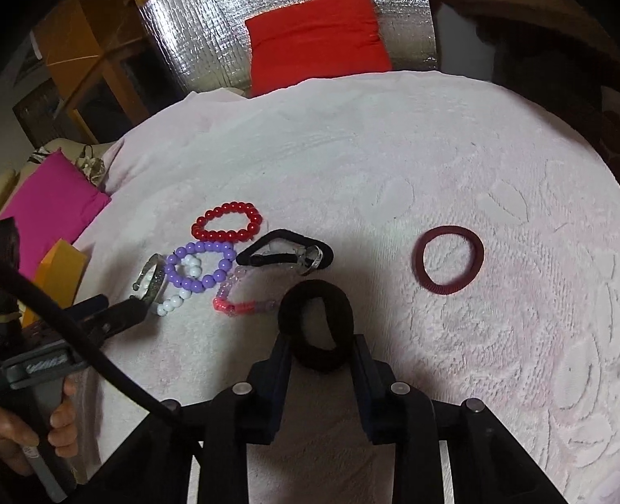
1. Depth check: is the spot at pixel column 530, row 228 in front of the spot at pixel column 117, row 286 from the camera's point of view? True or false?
true
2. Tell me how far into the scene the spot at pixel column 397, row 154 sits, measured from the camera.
21.7 centimeters
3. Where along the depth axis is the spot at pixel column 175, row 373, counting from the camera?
14.2 centimeters
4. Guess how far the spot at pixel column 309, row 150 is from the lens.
25.4 centimeters
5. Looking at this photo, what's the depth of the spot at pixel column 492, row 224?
14.8 centimeters
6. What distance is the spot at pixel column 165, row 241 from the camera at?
23.8 centimeters
